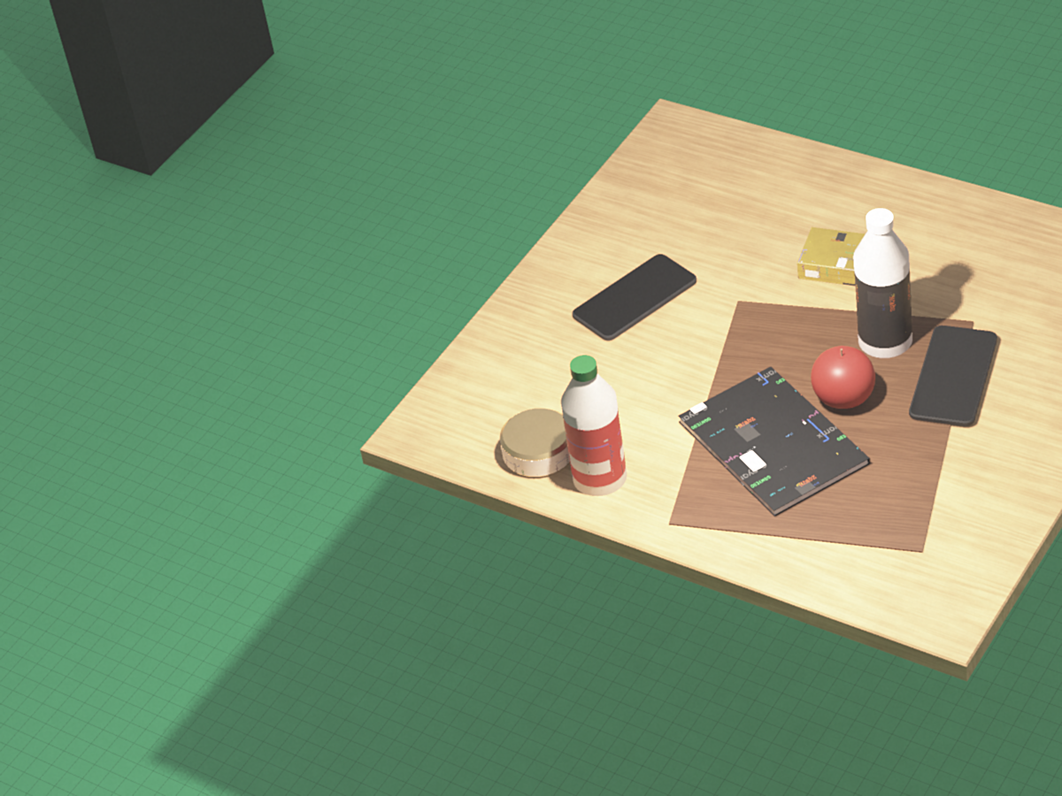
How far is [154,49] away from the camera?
15.739ft

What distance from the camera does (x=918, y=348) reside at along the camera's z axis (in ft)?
10.656

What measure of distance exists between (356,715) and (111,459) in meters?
0.703

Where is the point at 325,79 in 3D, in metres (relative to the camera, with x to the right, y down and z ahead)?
(-0.374, -0.580, 5.044)

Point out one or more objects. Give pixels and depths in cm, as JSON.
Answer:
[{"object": "book", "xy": [773, 440], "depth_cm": 315.2}]

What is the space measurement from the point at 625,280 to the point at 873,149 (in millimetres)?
1430

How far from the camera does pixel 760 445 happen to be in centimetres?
315.0

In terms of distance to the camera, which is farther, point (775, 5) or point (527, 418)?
point (775, 5)

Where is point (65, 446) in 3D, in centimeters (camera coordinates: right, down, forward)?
(-74.2, 7.7, 442.4)

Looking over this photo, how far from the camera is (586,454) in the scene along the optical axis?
309.6 cm

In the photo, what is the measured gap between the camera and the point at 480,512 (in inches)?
165.52

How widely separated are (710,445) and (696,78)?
1.861 meters

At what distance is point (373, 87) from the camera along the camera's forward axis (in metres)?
5.009

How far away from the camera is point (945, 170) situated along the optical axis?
4.647 meters

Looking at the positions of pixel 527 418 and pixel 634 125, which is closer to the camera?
pixel 527 418

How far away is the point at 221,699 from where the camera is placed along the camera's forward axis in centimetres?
399.8

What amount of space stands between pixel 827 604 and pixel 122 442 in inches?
68.31

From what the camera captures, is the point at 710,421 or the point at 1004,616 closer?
the point at 1004,616
